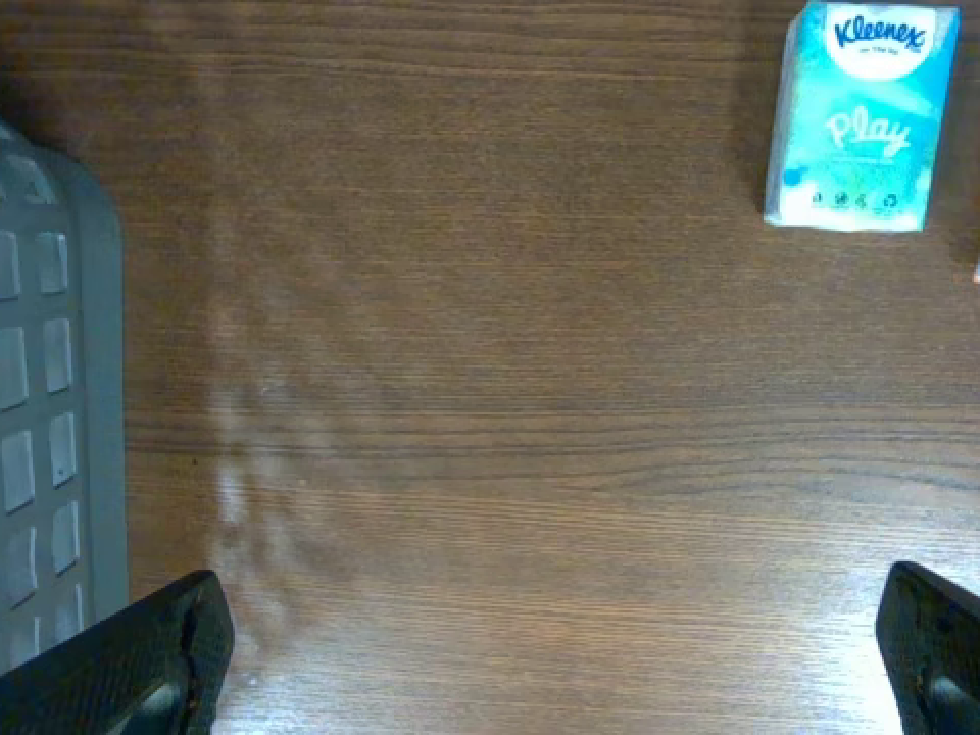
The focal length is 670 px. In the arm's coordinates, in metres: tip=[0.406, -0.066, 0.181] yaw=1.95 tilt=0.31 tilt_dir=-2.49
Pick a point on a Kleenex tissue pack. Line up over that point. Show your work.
Kleenex tissue pack: pixel (868, 52)
Going straight down, the gripper lands at: (596, 377)
Offset right in the picture ≈ 0.093 m
Offset up in the picture ≈ 0.120 m
Picture right, in the arm's axes = (cos(yaw), sin(yaw)) = (cos(1.95), sin(1.95)) = (-0.370, 0.929)
Picture up, in the arm's axes = (-sin(yaw), cos(yaw)) = (-0.929, -0.370)
Move = offset right × picture right + offset up × picture up = 0.093 × (-0.370, 0.929) + 0.120 × (-0.929, -0.370) = (-0.146, 0.042) m
New position = tip + move = (0.406, -0.066) + (-0.146, 0.042) = (0.260, -0.024) m
Distance to move = √((-0.146)² + 0.042²) = 0.152 m
Already lined up (within 0.02 m)? 0.152 ≥ 0.02, so no
